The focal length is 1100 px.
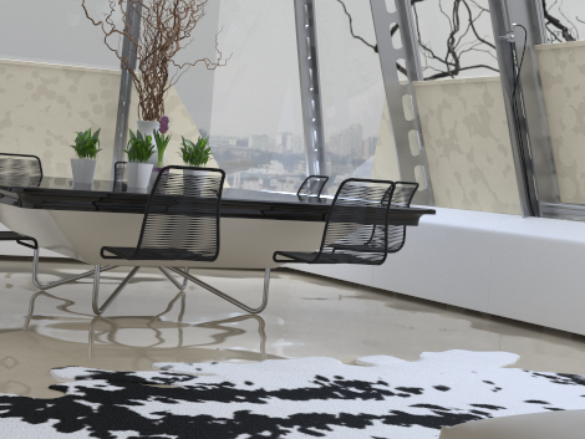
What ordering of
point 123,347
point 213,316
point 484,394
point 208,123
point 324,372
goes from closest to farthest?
point 484,394 < point 324,372 < point 123,347 < point 213,316 < point 208,123

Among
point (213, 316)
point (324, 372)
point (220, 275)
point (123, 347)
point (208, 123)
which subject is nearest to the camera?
point (324, 372)

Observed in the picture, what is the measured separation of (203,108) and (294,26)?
3.74 ft

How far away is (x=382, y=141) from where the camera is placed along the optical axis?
9.55 m

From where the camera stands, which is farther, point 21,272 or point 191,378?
point 21,272

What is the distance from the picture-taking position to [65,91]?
10.0 m

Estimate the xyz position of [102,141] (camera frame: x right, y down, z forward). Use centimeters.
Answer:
(-170, -72, 1025)

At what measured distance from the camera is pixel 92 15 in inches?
391

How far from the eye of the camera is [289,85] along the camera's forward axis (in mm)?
10470

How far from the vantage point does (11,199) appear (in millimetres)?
5819

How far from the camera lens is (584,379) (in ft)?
17.5

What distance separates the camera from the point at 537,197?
783cm

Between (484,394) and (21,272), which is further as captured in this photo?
(21,272)

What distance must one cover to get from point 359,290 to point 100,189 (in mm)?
3574

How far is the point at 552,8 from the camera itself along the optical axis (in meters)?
7.27

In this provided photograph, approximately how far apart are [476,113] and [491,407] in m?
4.04

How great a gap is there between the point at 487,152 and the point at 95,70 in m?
3.75

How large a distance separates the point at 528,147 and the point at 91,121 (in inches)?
170

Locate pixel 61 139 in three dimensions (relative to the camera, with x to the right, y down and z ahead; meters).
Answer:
(-2.05, -0.72, 10.18)

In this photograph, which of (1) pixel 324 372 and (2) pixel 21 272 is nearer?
(1) pixel 324 372

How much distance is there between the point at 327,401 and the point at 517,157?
3538 mm

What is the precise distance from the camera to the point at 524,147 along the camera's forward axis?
24.9 ft

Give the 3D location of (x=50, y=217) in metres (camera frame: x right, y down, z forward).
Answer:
(-1.28, -0.02, 6.12)
